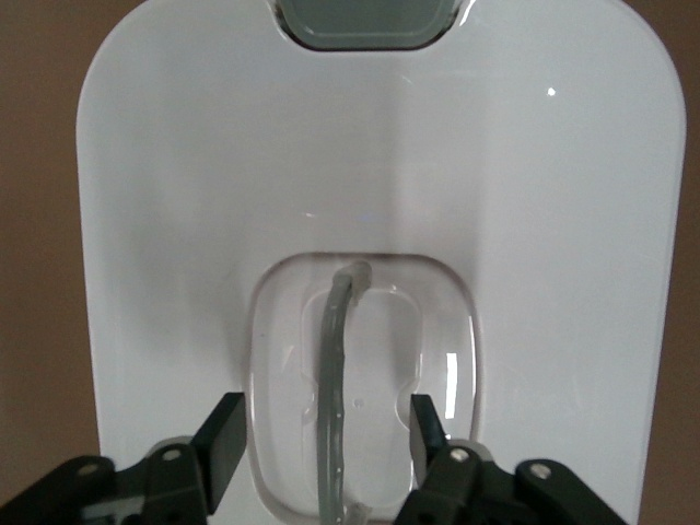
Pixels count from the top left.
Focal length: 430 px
straight-line distance the spot at pixel x=411, y=353 to the spot at pixel x=505, y=113 (mm): 95
depth to the spot at pixel x=277, y=225 (mm): 161
the spot at pixel x=505, y=113 depth (mm): 149
